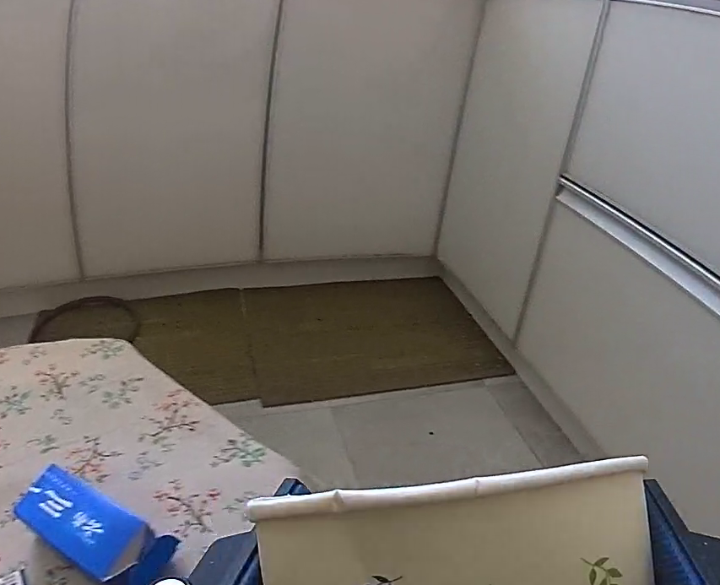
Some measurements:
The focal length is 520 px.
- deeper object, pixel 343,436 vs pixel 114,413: Pixel 343,436.
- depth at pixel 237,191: 40 inches.
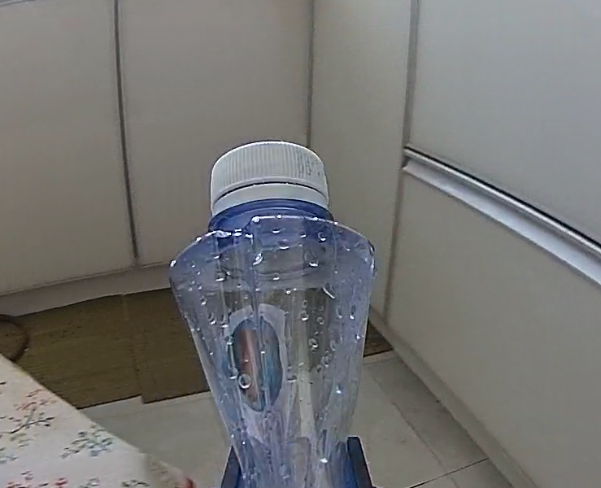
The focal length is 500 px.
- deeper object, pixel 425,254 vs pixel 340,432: Pixel 425,254.
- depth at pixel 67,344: 38 inches.
